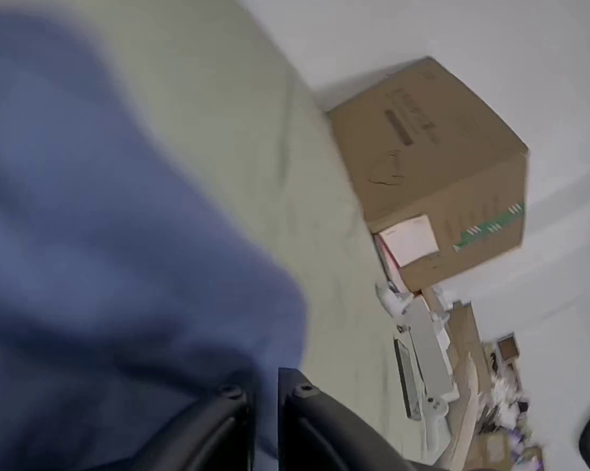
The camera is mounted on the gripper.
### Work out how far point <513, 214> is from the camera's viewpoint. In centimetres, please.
82.5 centimetres.

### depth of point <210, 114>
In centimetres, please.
25.8 centimetres.

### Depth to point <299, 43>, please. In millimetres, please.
929 millimetres.

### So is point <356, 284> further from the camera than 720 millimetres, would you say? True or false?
False.

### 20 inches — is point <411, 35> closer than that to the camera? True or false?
False.

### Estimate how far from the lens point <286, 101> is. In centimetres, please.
57.7 centimetres.

